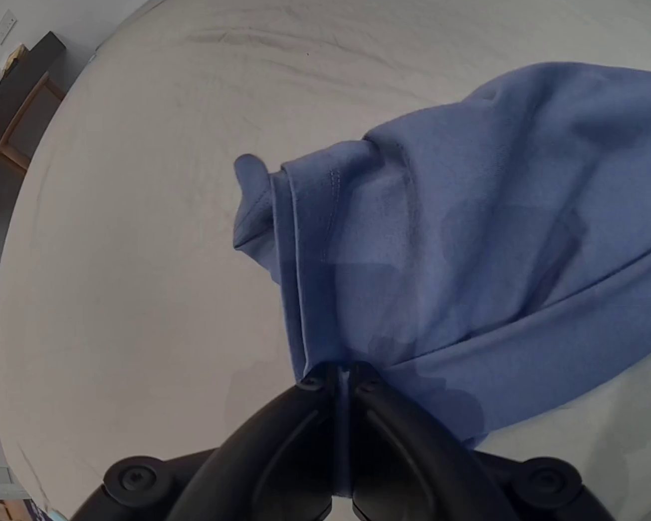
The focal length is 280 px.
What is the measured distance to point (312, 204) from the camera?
105 mm

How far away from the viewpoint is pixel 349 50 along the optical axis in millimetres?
174

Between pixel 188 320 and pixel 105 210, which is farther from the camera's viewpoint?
pixel 105 210

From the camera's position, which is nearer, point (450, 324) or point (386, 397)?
point (386, 397)

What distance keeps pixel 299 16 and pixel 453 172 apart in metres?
0.255

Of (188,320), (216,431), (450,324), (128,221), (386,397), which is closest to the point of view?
(386,397)

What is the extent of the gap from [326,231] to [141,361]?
0.141 m

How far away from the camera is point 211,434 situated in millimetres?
121

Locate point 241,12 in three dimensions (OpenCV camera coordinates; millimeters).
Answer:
(-117, -320, 264)

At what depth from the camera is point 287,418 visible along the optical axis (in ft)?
0.241

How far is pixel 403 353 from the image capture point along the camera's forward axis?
105 mm

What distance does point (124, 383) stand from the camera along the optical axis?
0.476 ft

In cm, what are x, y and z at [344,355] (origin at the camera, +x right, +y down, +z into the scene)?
(0.8, 3.9, 11.1)

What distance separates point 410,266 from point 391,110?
0.099 meters

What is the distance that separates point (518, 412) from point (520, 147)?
115 mm

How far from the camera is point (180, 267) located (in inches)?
6.09

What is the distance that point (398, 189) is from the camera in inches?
4.27

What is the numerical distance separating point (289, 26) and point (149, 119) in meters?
0.165

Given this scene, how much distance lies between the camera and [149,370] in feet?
0.465

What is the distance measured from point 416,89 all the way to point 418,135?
6.9 centimetres

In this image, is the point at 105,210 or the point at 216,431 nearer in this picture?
the point at 216,431

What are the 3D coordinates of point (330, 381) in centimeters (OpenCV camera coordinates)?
(0.1, 4.2, 9.4)

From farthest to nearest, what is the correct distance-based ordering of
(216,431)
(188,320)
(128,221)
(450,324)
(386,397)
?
(128,221)
(188,320)
(216,431)
(450,324)
(386,397)
